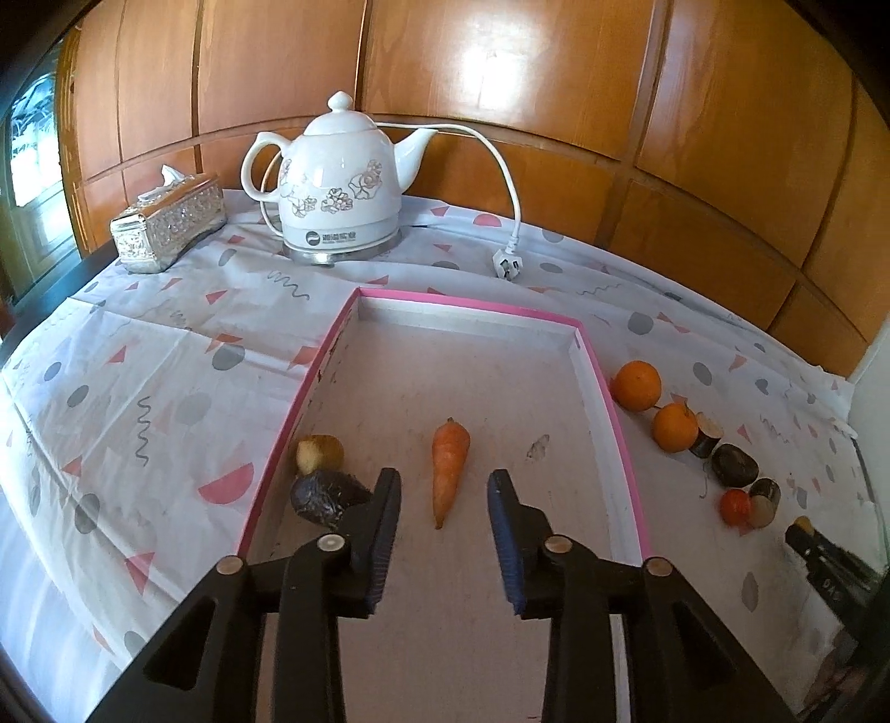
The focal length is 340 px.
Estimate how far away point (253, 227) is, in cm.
41.1
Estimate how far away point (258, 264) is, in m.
0.33
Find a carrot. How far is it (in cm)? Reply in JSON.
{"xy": [449, 440], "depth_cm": 18.1}
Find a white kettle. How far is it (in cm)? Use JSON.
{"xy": [344, 177], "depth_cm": 28.7}
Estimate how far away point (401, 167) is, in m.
0.32
